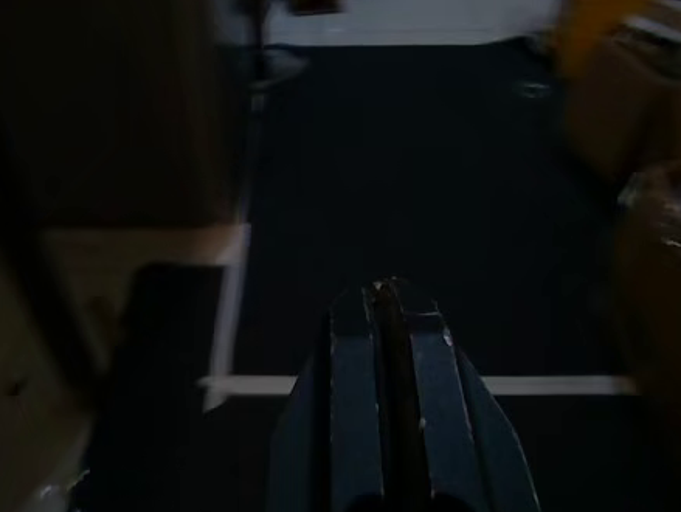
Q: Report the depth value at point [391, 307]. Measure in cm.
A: 9.4
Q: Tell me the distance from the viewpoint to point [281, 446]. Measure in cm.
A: 8.0
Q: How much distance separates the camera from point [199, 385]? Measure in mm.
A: 1108
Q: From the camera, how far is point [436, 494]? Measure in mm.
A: 69
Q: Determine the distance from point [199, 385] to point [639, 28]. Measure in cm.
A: 119.3
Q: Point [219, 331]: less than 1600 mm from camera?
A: yes
